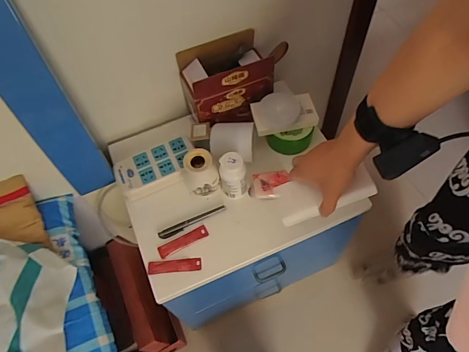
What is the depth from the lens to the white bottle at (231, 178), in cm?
67.4
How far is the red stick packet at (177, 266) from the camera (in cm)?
65.0
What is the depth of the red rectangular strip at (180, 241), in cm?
67.5
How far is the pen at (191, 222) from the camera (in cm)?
69.2
